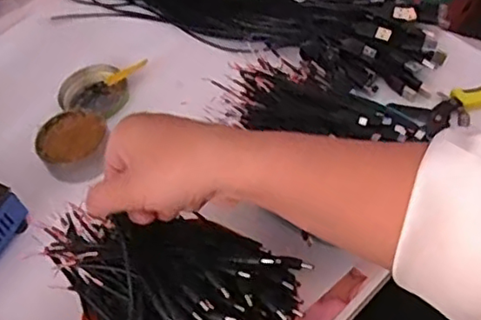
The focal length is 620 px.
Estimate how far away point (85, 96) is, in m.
0.60
